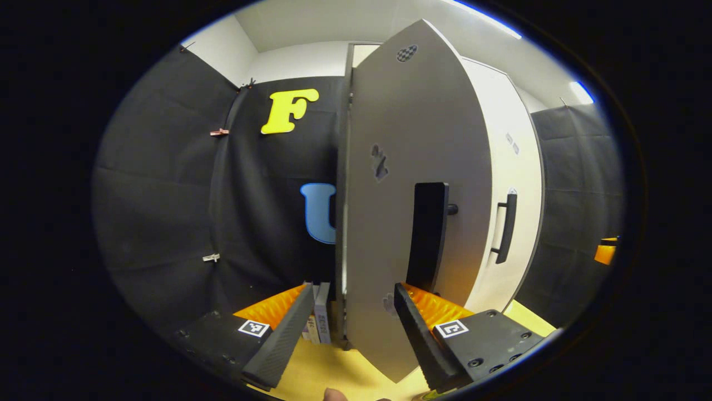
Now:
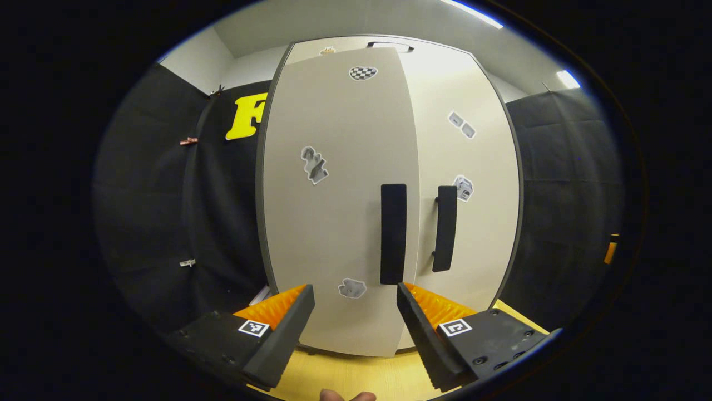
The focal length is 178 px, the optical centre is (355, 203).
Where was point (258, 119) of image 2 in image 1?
[297, 115]
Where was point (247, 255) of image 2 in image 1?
[278, 251]
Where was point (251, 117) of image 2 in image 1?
[288, 113]
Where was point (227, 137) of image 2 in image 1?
[262, 131]
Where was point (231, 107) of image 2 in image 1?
[265, 101]
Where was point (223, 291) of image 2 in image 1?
[246, 286]
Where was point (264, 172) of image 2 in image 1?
[348, 170]
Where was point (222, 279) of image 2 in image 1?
[246, 274]
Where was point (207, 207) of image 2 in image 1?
[238, 201]
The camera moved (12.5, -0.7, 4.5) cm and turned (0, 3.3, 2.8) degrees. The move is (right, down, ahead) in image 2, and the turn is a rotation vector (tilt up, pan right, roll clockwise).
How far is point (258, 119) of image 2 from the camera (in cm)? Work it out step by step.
Match in image 1: (297, 115)
Lens distortion: too large to triangulate
Depth ~ 71.4 cm
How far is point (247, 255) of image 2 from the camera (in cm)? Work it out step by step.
Match in image 1: (278, 251)
Lens distortion: too large to triangulate
Depth ~ 74.7 cm
